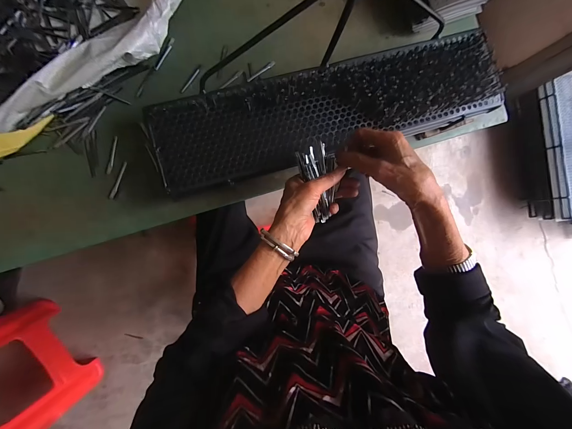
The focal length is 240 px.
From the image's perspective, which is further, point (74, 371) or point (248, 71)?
point (74, 371)

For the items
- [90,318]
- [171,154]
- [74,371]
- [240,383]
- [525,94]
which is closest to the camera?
[240,383]

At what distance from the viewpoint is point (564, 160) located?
1043 millimetres

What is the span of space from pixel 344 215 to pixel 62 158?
1.746ft

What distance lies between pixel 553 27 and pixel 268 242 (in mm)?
1486

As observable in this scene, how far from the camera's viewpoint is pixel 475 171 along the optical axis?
3.954 feet

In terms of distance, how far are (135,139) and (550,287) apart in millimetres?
1825

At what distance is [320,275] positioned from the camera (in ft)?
1.48

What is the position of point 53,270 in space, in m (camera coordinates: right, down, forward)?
(-0.882, 0.211, 0.925)

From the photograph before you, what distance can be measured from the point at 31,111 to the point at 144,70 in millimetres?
190

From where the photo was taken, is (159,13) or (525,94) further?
(525,94)

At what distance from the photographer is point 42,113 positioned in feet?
1.33

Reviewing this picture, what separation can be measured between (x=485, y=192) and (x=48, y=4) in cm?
162.8

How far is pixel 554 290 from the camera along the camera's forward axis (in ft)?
3.99

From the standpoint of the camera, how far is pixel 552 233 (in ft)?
4.17

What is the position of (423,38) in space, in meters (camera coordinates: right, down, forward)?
(0.279, -0.359, 0.496)

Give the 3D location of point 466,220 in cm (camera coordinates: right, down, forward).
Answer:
(86.0, 2.6, 116.1)

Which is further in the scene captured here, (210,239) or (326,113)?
(210,239)

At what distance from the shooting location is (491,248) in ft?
3.88

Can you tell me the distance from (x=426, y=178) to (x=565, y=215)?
127.2 centimetres

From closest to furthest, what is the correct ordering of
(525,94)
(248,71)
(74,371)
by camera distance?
1. (248,71)
2. (74,371)
3. (525,94)

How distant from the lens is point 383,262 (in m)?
1.16

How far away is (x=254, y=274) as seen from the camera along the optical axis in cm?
31.1
